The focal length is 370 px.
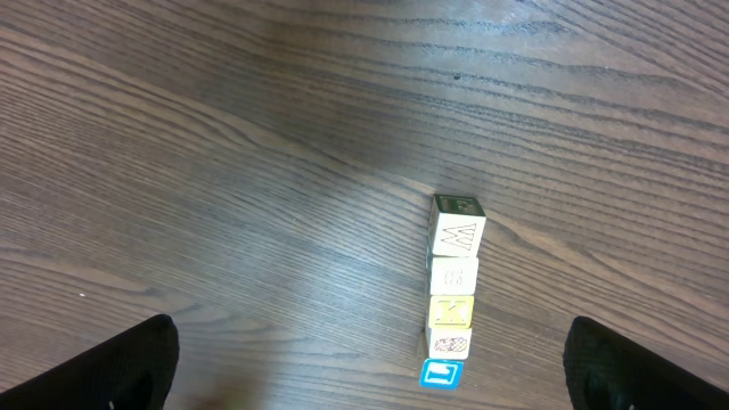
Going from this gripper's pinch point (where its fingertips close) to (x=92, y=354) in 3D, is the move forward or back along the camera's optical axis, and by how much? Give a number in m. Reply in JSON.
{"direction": "back", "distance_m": 0.026}

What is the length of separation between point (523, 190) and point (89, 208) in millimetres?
311

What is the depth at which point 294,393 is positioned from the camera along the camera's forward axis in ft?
1.13

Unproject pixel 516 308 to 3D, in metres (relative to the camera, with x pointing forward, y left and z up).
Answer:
(0.296, -0.121, -0.082)

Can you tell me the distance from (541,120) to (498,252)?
9.9 cm

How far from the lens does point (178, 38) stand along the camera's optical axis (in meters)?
0.22

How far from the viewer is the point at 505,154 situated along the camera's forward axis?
243mm

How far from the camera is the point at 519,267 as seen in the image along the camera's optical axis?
0.28 meters

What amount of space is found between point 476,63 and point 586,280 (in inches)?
7.38

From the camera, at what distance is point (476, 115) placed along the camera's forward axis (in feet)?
0.76

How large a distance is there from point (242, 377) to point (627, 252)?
0.34 metres

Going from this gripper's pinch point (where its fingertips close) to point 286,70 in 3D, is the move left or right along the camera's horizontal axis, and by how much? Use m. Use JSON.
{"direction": "left", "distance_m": 0.048}

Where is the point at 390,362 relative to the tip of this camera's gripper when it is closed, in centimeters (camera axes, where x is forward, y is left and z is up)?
(23.0, -2.2, -10.5)

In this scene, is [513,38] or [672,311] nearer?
[513,38]

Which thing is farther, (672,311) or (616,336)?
(672,311)

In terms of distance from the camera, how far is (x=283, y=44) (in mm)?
218

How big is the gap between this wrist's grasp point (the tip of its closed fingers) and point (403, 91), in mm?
170

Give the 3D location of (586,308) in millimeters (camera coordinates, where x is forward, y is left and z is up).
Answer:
(294, -176, -82)

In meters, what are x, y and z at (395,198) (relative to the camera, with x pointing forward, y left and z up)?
(0.258, -0.021, 0.005)

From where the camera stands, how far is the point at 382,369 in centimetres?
32.9

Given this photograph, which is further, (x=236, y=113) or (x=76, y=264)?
(x=76, y=264)

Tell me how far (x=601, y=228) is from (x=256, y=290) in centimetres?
26.4

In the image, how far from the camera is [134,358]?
0.07 meters

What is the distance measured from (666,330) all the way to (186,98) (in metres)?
0.41

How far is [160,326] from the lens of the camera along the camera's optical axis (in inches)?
3.29

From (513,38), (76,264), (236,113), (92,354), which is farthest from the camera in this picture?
(76,264)

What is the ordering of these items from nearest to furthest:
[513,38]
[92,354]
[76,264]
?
1. [92,354]
2. [513,38]
3. [76,264]
